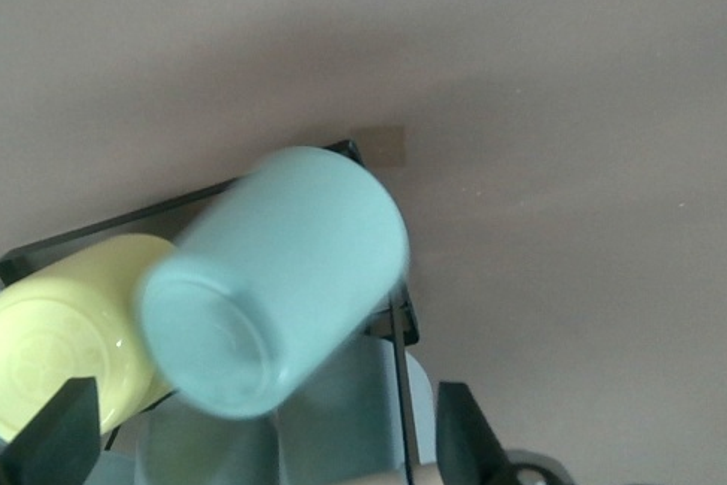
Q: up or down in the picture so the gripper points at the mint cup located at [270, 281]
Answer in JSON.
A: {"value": "up"}
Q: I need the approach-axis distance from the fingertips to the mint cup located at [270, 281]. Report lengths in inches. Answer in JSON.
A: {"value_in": 0.8}
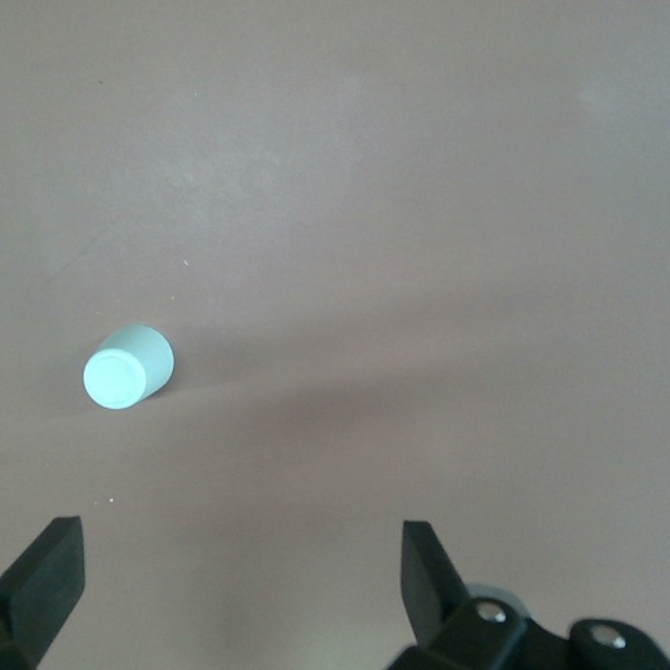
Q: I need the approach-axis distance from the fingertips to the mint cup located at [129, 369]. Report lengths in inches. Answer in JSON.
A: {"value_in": 12.4}
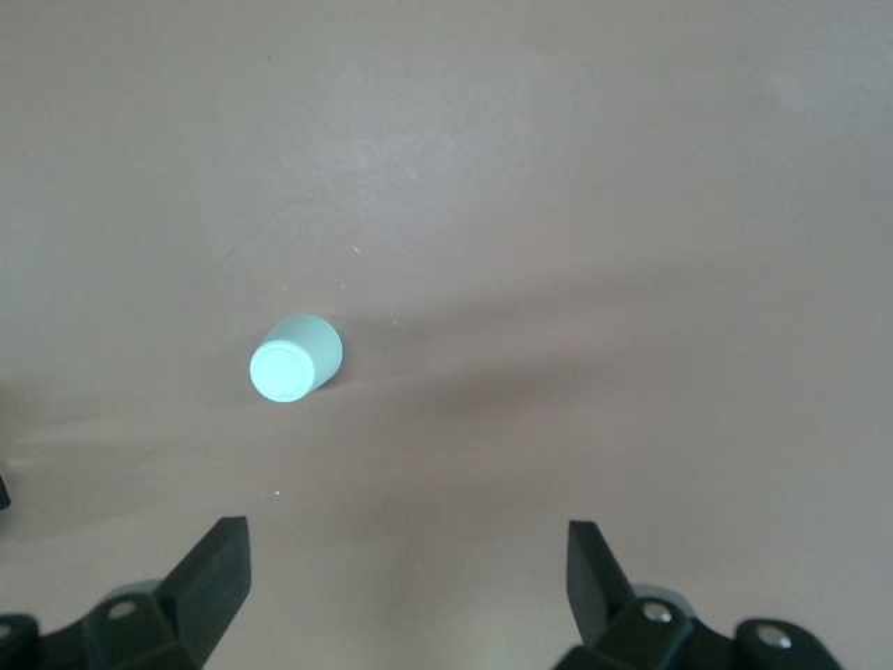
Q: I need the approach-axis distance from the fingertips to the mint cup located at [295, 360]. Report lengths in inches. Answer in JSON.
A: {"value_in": 11.7}
